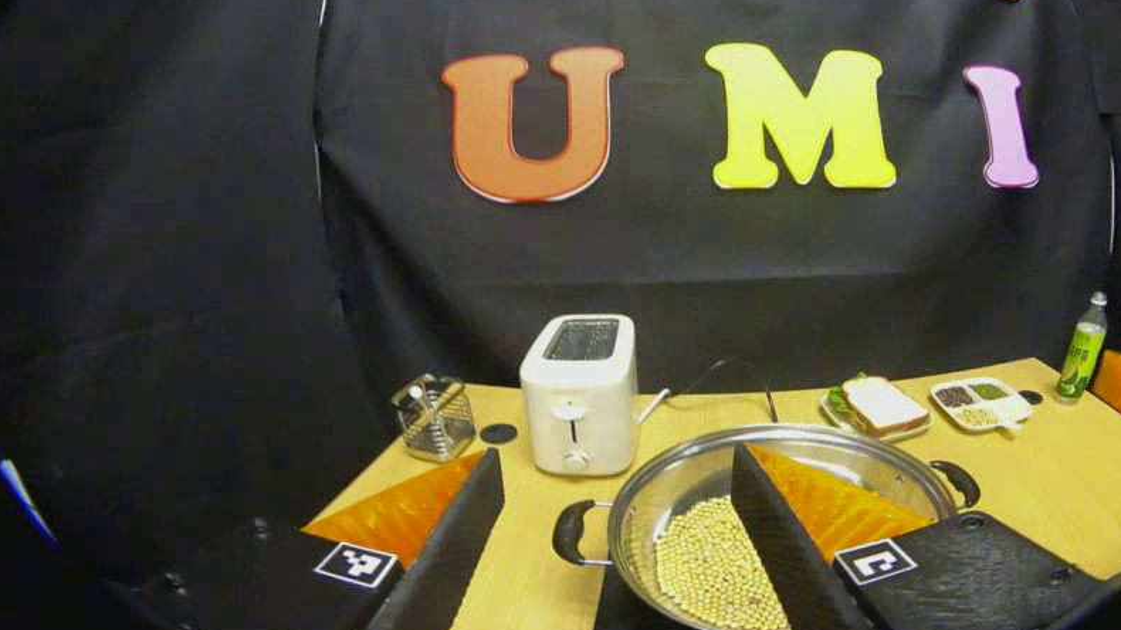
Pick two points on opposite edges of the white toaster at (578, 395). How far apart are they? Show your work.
Real size ≈ 12.0 cm
Edges: (524, 395), (637, 395)
Size in pixels = 637 - 524 = 113 px
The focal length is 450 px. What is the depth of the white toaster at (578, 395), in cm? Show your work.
Depth = focal length · real size / size in pixels = 450 · 12.0 / 113 = 47.8 cm
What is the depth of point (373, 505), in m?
0.088
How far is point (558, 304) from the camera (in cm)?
74.4
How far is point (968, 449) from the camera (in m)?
0.422
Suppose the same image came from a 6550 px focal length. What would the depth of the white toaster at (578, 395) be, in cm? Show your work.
Depth = focal length · real size / size in pixels = 6550 · 12.0 / 113 = 695.6 cm
